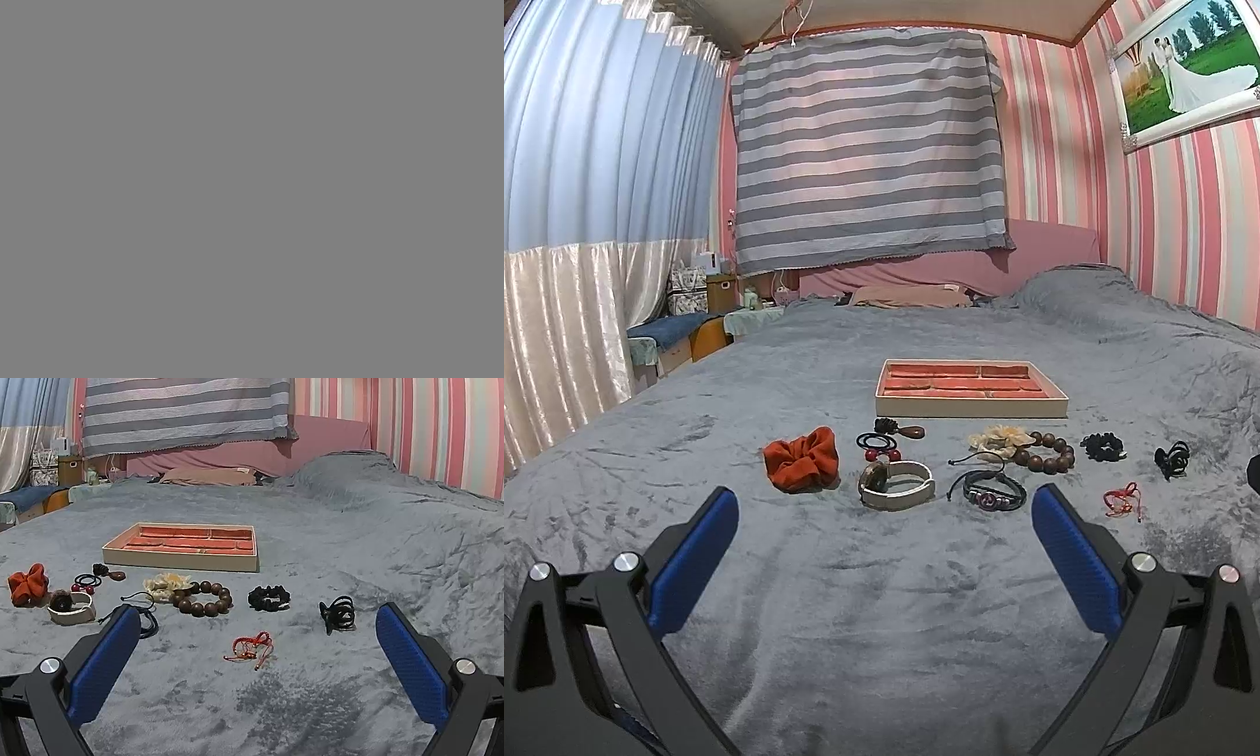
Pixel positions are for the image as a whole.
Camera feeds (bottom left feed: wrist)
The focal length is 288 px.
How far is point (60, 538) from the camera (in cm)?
69.0
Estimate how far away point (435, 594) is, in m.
0.43
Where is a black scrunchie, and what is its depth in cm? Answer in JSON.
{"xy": [268, 598], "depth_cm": 45.7}
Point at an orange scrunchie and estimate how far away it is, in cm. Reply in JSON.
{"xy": [27, 585], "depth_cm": 35.2}
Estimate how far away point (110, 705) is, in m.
0.21
